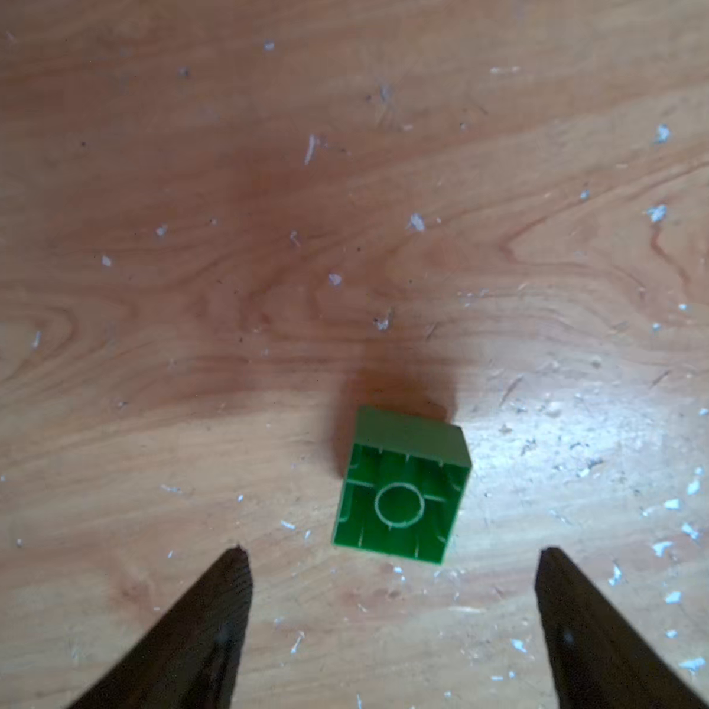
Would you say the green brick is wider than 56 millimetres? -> no
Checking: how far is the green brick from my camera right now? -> The green brick sits about 108 millimetres away.
